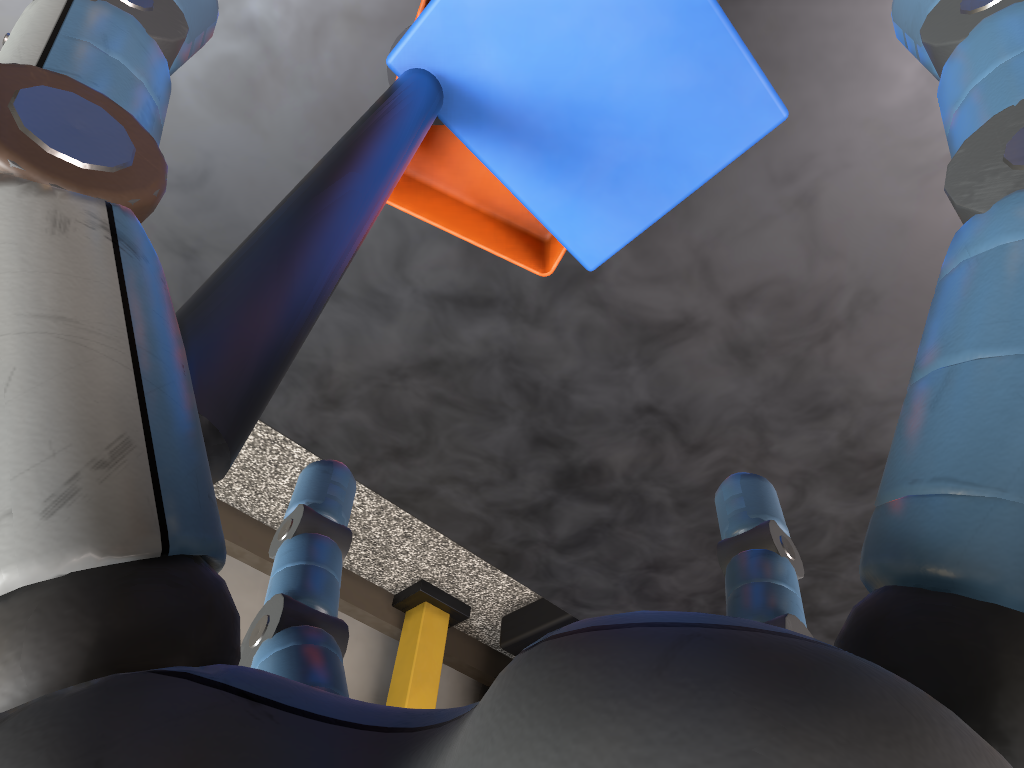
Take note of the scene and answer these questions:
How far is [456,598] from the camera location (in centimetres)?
235.2

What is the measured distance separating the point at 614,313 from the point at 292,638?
0.391 metres

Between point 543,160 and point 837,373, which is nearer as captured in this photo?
point 543,160

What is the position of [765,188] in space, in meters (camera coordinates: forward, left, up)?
(0.420, -0.181, 0.140)

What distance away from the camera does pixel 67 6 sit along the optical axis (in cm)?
8.6

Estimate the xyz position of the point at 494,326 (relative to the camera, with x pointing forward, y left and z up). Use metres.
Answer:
(0.508, 0.015, 0.050)

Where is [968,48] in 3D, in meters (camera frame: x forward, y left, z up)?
(0.087, -0.068, 0.050)

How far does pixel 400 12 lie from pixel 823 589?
751 millimetres

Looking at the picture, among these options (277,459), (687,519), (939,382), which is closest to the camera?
(939,382)

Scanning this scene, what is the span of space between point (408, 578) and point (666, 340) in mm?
2022

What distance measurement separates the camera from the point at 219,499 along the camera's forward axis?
6.722 ft

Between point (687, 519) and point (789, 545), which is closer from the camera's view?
point (789, 545)

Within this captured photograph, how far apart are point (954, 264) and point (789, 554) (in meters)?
0.139

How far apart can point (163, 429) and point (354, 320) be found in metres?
0.468

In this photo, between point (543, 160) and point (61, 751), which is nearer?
point (61, 751)

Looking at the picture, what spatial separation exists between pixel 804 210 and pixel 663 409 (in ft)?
0.686

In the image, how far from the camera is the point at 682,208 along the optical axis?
0.432 metres

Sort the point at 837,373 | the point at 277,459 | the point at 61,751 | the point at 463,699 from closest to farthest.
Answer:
1. the point at 61,751
2. the point at 837,373
3. the point at 277,459
4. the point at 463,699

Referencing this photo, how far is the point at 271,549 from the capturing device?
7.71 inches

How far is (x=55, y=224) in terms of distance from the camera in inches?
2.50

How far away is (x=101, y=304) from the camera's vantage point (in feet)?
0.203

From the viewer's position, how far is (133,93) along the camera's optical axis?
0.085m

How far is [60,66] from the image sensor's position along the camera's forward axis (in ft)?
0.255
